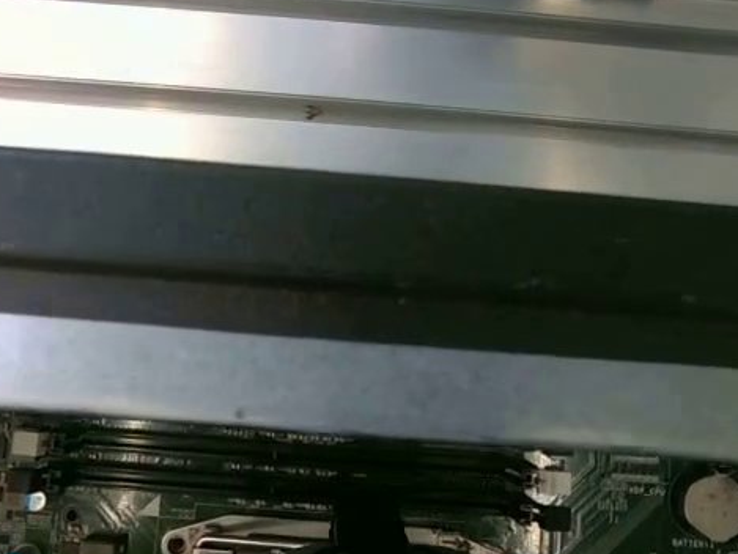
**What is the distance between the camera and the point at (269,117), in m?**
Approx. 0.230 m

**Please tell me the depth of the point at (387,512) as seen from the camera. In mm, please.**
Approx. 139 mm

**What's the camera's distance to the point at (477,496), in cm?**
Approx. 18.4 cm

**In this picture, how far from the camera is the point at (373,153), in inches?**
Approx. 9.0 in

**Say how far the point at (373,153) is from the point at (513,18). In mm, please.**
Approx. 74 mm

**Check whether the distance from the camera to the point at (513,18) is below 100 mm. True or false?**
False

